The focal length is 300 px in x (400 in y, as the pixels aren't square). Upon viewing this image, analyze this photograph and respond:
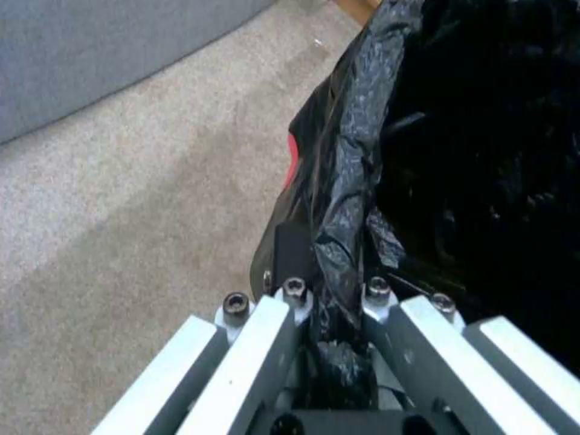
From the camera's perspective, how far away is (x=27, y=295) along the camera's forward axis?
320 millimetres

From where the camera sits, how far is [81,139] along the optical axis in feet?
1.37

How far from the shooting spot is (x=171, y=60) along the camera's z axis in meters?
0.53

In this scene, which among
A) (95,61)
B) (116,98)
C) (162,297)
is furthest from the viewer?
(116,98)

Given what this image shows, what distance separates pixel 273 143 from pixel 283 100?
0.10 metres

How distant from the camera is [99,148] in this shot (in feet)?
1.38

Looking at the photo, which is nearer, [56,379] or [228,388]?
[228,388]

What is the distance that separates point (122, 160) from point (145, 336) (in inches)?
7.90

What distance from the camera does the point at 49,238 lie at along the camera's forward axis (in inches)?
13.83

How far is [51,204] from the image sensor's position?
1.208 ft

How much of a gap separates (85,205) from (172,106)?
0.615 feet

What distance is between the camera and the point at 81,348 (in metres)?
0.32

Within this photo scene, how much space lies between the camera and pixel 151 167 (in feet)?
1.43

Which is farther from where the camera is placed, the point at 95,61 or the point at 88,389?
the point at 95,61

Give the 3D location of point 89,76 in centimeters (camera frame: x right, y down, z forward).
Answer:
(-28.6, -15.0, 41.5)

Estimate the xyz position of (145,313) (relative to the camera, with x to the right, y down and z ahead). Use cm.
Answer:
(-17.4, 8.7, 35.2)

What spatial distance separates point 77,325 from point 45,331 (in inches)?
1.14

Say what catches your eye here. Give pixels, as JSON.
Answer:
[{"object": "trash bin", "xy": [459, 150]}]
